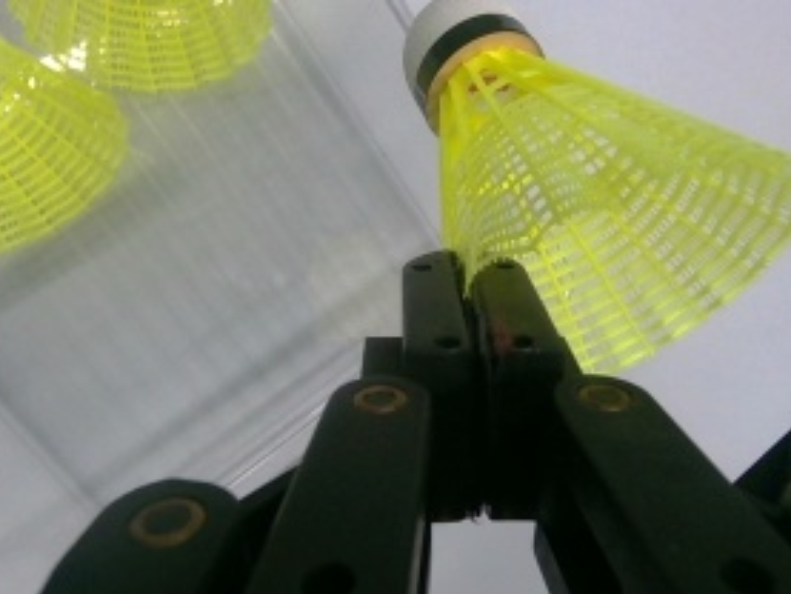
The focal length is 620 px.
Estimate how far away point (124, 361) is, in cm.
20.5
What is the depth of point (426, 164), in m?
0.230
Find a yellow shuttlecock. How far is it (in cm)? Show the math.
Location: (149, 47)
Edge pixels: (38, 45), (258, 45)
Apparent size = 258 - 38 = 220 px
Physical size ~ 6.5 cm
Distance = focal length * physical size / apparent size = 620 * 6.5 / 220 = 18.3 cm
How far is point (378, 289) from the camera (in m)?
0.228
